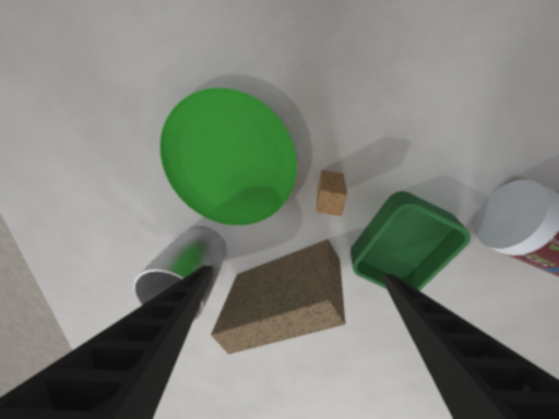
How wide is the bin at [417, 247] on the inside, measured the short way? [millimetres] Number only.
74
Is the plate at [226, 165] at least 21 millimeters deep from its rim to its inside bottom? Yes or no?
no
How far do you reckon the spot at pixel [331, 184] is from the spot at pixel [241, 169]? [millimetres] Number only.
104
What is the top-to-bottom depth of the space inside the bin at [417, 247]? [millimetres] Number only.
26
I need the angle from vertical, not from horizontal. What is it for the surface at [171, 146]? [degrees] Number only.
62
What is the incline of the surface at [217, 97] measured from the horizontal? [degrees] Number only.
29
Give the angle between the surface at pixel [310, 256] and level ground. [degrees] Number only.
90
